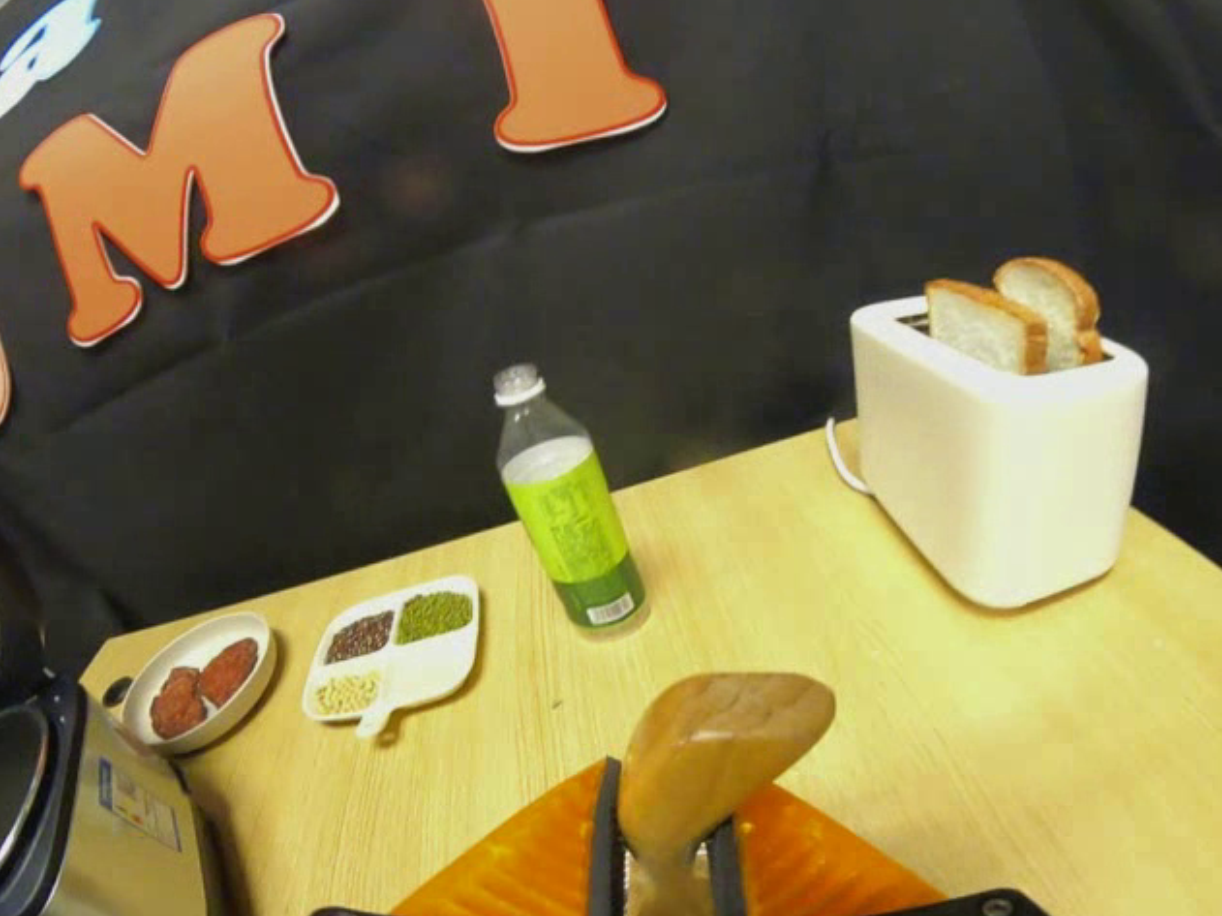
1. Would tapping the round plate @ [229, 628] from the left move it closer to the middle of the image?
yes
2. If only the left half of the picture were blacked out, would the round plate @ [229, 628] be mostly blacked out too?
yes
